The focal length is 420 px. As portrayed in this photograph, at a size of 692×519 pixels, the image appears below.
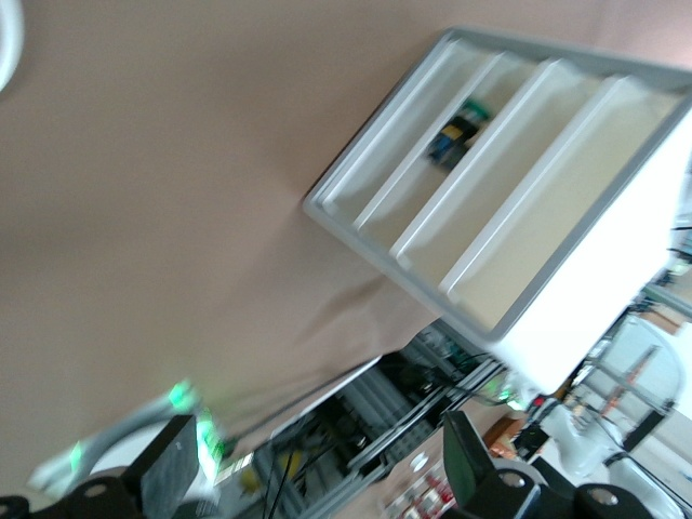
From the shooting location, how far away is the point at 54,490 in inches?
20.85

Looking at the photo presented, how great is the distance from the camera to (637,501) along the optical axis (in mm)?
95

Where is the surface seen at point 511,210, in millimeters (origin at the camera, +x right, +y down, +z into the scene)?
(143, -47, 367)

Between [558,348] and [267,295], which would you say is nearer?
[558,348]

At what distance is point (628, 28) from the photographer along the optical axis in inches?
29.46

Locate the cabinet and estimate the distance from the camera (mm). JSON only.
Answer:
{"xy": [563, 195], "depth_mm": 363}

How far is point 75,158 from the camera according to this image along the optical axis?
345 mm

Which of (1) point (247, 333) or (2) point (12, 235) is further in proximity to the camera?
(1) point (247, 333)

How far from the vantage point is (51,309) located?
0.40 metres

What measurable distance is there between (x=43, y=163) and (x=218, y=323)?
274 mm

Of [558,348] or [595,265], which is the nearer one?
[595,265]

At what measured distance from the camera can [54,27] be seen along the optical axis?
0.29 metres

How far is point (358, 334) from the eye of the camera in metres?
0.76

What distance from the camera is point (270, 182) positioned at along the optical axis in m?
0.47

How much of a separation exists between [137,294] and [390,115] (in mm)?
350

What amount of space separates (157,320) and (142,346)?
38mm

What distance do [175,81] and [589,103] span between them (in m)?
0.36

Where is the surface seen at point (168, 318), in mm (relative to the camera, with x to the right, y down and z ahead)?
(-213, 64, 491)
